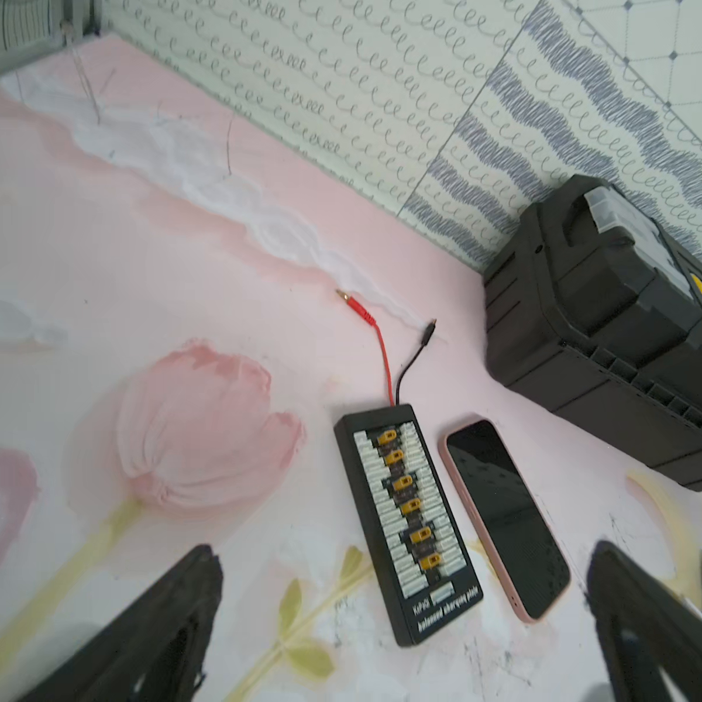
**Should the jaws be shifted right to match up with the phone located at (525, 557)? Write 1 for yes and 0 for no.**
1

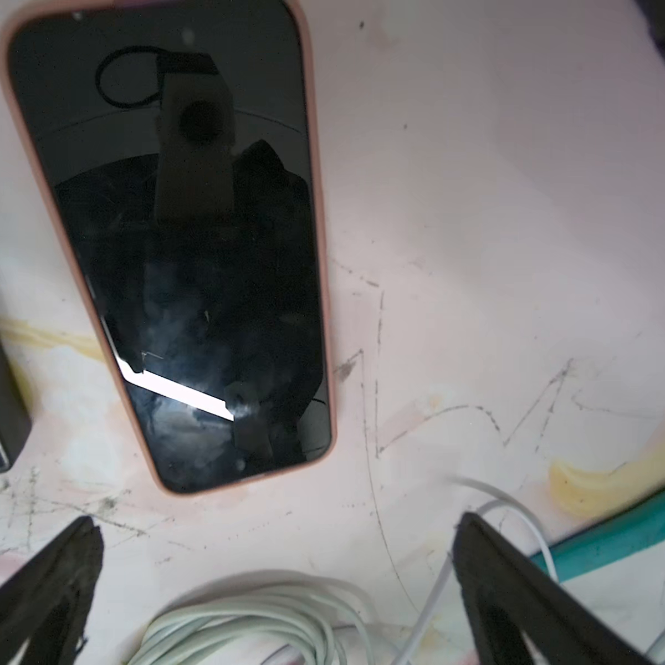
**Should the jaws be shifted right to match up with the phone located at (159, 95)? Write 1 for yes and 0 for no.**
0

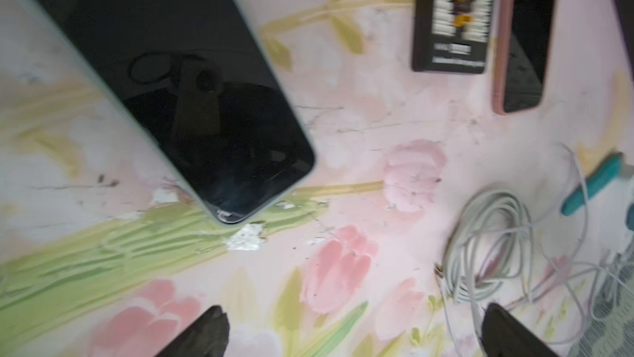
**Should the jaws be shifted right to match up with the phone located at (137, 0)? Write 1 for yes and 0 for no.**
0

